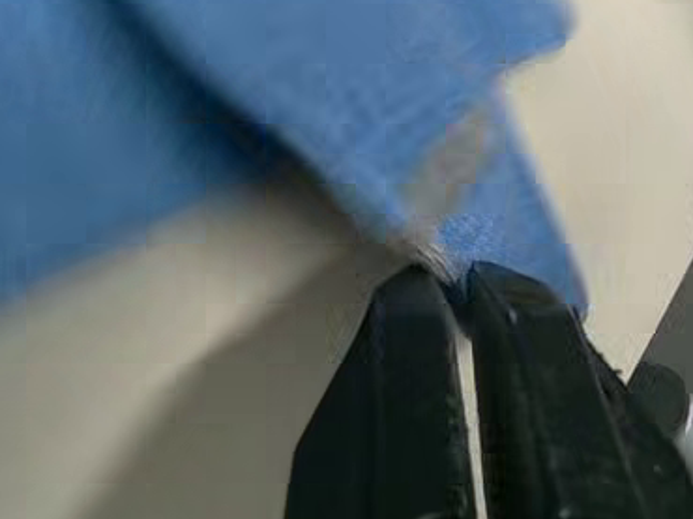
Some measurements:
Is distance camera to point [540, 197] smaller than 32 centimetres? Yes
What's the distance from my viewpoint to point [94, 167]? Approx. 9.0 centimetres
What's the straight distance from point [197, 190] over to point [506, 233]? Approx. 4.8 centimetres
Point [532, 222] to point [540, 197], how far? Approx. 0.8 centimetres
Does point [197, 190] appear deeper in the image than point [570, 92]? No
